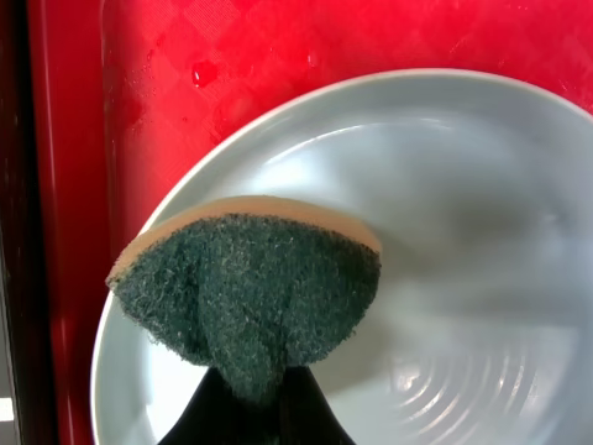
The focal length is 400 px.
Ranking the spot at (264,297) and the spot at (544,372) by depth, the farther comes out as the spot at (544,372).
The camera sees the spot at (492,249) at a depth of 14 centimetres.
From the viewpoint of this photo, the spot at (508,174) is 13 centimetres away.
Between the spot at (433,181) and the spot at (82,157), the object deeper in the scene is the spot at (433,181).
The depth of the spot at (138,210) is 12 centimetres.
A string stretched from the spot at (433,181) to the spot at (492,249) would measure 3 centimetres.
